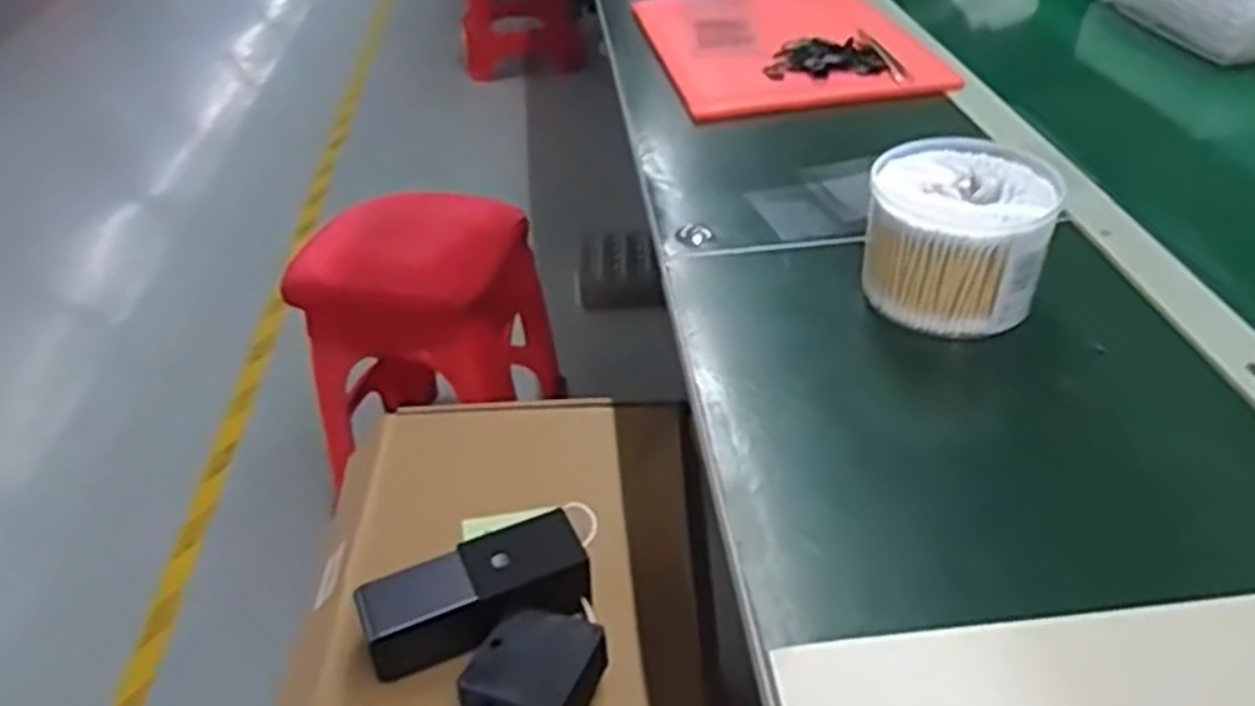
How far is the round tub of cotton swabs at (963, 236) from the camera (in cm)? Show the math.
Endpoints: (868, 209), (1063, 209)
Real size ≈ 12.2 cm
Apparent size = 1063 - 868 = 195 px
Focal length ≈ 920 px
Distance from the camera = focal length * real size / apparent size = 920 * 12.2 / 195 = 57.6 cm
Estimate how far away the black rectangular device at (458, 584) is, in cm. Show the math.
Endpoints: (364, 634), (586, 552)
Real size ≈ 16.5 cm
Apparent size = sqrt((586 - 364)^2 + (634 - 552)^2) = 237 px
Distance from the camera = focal length * real size / apparent size = 920 * 16.5 / 237 = 64.1 cm
